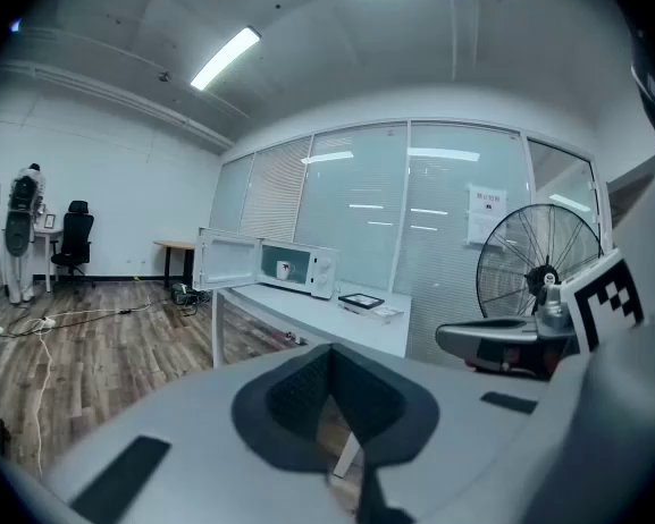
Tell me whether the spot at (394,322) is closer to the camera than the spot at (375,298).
Yes.
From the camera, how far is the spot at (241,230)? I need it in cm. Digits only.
231
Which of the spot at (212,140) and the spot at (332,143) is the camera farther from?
spot at (212,140)
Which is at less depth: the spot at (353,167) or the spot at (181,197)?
spot at (353,167)
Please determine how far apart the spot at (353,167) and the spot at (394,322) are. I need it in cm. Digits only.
149
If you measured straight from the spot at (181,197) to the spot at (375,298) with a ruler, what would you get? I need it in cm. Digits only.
343
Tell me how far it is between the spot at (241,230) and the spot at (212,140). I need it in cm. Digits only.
196
